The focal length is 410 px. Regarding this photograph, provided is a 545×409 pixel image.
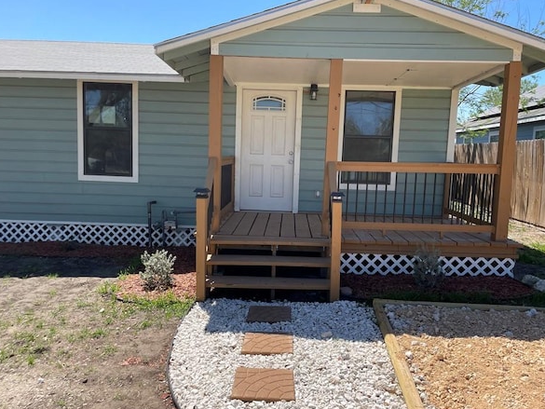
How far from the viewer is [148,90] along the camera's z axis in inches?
260

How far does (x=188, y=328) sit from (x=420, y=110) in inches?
202

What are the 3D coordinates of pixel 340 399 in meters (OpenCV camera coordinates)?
(0.43, 1.22, 2.59)

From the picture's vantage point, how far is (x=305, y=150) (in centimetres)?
678

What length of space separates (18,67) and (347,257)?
18.5ft

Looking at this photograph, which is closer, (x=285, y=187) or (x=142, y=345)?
(x=142, y=345)

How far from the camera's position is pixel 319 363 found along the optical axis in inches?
119

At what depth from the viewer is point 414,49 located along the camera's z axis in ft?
15.7

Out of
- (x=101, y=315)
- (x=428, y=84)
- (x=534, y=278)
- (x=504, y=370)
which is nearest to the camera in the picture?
(x=504, y=370)

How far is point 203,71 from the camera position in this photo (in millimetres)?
6135

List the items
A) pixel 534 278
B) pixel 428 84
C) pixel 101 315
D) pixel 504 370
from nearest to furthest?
pixel 504 370 → pixel 101 315 → pixel 534 278 → pixel 428 84

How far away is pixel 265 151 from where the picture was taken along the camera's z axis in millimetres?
6813

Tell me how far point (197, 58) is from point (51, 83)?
2.82 metres

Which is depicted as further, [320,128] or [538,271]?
[320,128]

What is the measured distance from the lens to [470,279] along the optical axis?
16.5 ft

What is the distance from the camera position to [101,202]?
6838 mm

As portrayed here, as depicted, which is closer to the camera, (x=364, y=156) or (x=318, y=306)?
(x=318, y=306)

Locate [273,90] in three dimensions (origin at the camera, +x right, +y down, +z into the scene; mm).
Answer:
(14, -1843, 6697)

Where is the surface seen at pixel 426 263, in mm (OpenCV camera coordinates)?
(1722, 657, 4634)

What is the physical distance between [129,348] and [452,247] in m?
3.82

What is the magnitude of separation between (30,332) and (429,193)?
5.93m

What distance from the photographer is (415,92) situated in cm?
668

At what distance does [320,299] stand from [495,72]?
12.3 feet
